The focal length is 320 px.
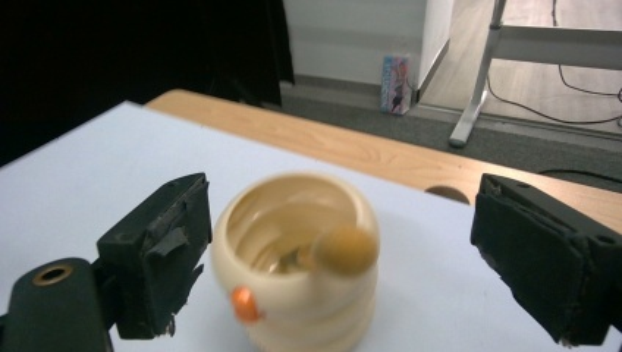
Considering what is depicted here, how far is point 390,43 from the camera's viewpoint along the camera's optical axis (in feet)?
4.993

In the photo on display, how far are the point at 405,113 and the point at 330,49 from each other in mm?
527

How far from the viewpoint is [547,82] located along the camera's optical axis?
167.5 centimetres

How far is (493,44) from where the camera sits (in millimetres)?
1338

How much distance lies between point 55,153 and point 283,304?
0.477 metres

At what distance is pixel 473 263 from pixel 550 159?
1.322m

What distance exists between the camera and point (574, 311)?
0.205 feet

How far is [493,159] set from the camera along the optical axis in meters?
1.298

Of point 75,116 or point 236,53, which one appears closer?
point 75,116

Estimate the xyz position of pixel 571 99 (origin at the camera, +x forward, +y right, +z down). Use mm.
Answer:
(1550, 1279, -376)

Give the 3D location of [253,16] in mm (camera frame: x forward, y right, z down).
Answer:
(1335, -241, -667)

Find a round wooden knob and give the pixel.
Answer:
[345, 248]

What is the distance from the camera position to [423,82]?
166.6 cm

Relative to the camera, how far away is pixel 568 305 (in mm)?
63

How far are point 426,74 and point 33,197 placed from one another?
67.42 inches

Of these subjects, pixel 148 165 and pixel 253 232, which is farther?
pixel 148 165

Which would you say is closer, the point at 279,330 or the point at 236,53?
the point at 279,330

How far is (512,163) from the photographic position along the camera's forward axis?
1.270 m
